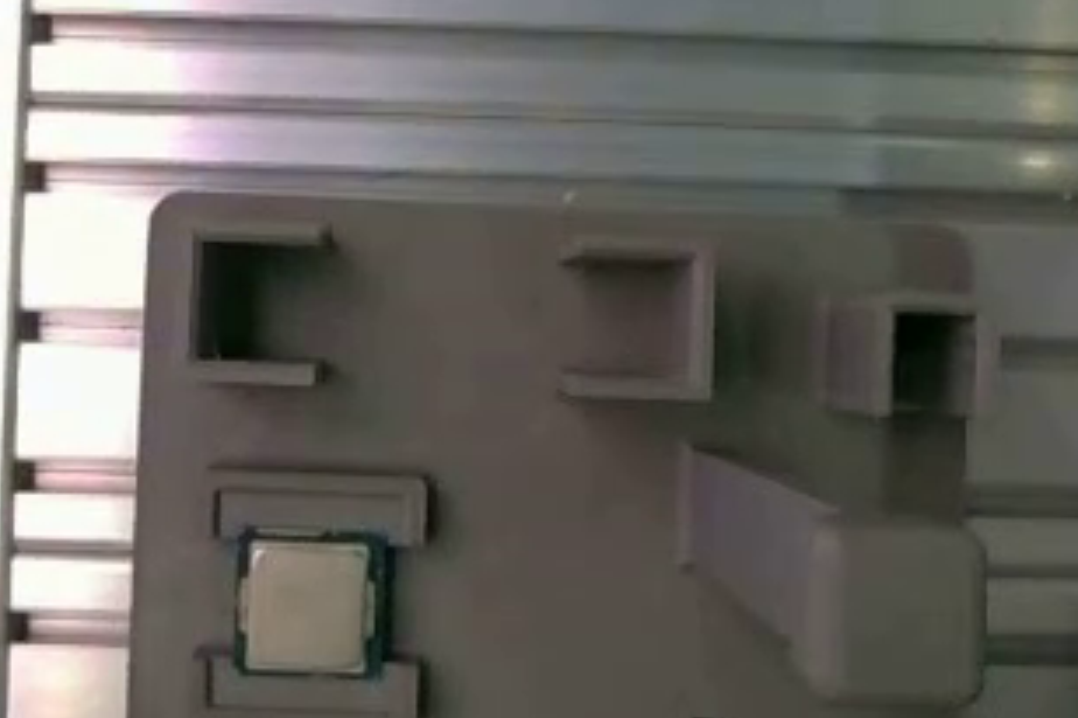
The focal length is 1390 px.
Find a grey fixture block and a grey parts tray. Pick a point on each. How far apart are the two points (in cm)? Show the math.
Grey fixture block: at (873, 600), depth ≈ 22.4 cm
Grey parts tray: at (593, 425), depth ≈ 36.3 cm
Offset across the image ≈ 3.0 cm
Depth offset = 36.3 − 22.4 = 13.9 cm
Total distance = √(offset across the image² + depth offset²) = √(3.0² + 13.9²) = 14.2 cm
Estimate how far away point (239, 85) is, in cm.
37.1
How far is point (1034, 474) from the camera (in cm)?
37.2
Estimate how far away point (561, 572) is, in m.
0.361
